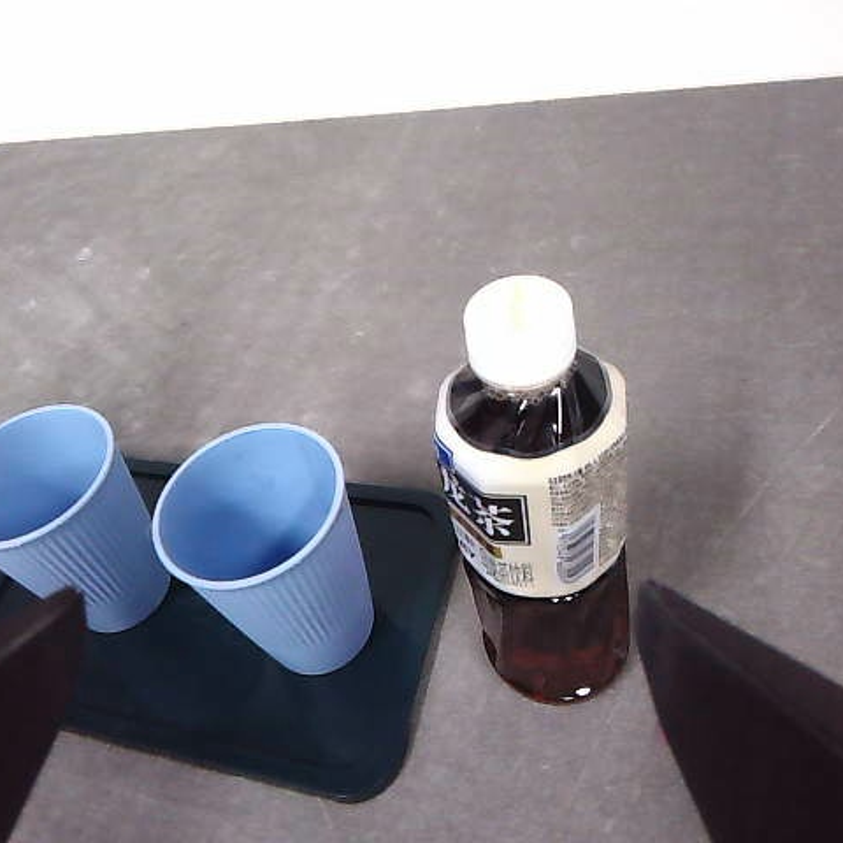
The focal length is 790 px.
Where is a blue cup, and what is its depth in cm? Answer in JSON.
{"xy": [43, 499], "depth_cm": 41.4}
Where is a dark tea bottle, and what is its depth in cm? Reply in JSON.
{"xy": [531, 417], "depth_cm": 23.1}
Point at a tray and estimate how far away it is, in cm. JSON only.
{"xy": [176, 685], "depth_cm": 39.7}
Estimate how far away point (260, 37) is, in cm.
70.6
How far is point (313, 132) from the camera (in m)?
0.74
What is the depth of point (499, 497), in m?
0.24
